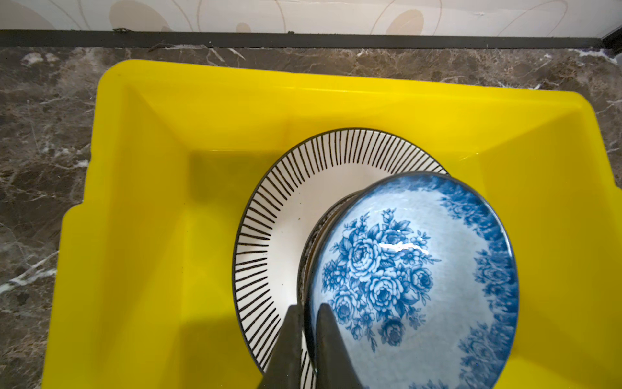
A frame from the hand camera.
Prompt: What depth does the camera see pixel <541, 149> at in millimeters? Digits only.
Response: 210

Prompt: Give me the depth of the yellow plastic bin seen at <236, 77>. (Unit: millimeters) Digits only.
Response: 134

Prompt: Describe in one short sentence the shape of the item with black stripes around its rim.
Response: It is round.

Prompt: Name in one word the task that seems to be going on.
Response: Stacking

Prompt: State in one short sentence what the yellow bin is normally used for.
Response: It is normally used for holding or carrying things.

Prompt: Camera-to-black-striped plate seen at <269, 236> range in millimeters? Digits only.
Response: 174

